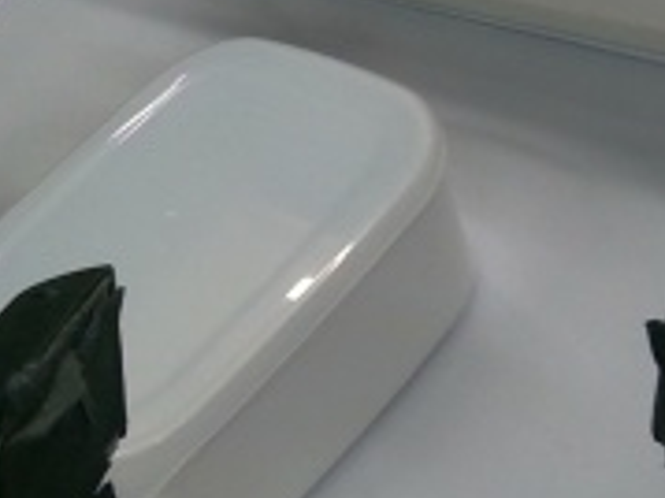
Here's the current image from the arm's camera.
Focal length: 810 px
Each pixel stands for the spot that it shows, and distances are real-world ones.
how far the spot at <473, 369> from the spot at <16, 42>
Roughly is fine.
14 inches or so.

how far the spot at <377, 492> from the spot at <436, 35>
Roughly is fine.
7 inches or so.

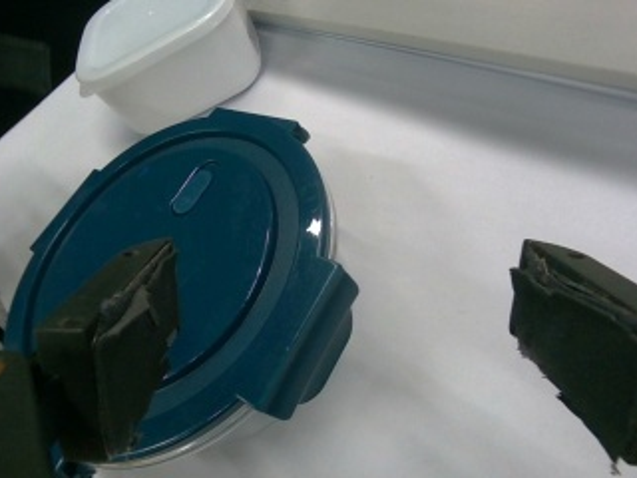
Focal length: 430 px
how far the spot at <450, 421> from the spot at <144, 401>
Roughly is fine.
5 inches or so.

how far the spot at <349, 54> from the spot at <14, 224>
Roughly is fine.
12 inches or so.

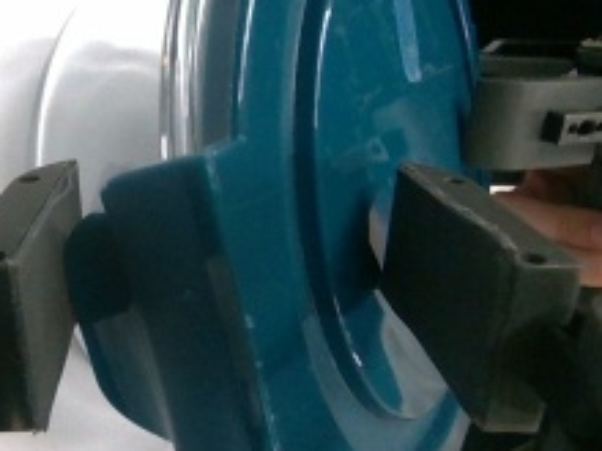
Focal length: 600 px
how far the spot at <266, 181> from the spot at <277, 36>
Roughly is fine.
1 inch or so.

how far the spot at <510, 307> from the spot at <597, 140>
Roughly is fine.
5 inches or so.

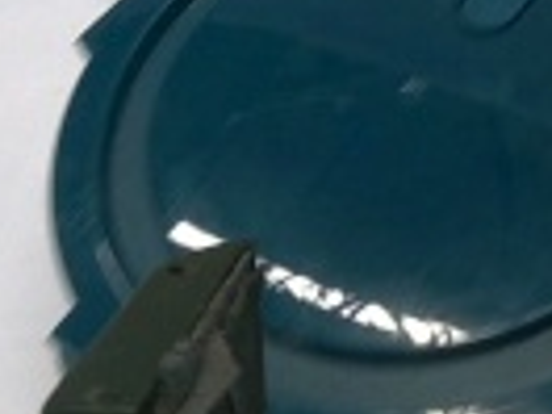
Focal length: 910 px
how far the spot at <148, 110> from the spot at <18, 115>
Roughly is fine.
5 inches or so.

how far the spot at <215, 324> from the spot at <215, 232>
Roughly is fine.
3 inches or so.

